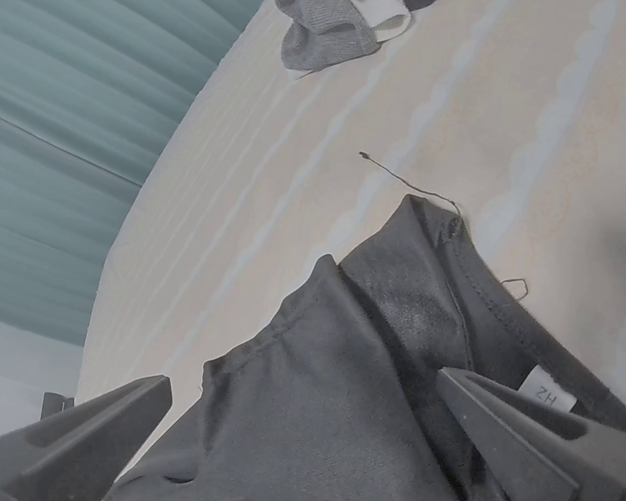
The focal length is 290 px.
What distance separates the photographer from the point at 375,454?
103mm

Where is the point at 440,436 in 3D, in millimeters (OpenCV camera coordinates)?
(47, 68, 91)

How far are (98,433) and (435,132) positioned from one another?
196mm

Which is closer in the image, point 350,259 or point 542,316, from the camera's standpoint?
point 542,316

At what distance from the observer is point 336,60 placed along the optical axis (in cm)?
25.9

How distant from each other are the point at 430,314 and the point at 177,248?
386mm

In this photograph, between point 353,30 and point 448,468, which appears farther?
point 353,30

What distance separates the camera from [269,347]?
17.4 centimetres

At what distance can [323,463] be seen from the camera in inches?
4.54

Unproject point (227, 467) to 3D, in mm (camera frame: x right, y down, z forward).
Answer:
(-51, 136, 152)

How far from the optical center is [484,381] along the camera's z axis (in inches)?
3.06

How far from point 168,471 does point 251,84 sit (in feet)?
1.822

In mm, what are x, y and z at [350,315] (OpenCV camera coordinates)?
(18, 31, 137)

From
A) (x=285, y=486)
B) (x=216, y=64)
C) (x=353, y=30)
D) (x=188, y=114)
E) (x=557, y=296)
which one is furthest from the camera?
(x=216, y=64)

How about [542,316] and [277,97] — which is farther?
[277,97]

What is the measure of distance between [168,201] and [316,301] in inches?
21.85

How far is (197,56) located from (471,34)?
144.4cm

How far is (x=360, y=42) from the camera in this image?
22.3 cm

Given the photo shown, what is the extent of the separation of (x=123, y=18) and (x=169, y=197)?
1.134 metres

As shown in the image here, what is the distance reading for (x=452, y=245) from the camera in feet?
0.411

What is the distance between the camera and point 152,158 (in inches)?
54.20

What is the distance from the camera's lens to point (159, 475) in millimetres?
205

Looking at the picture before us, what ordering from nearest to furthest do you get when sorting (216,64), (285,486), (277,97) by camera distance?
1. (285,486)
2. (277,97)
3. (216,64)
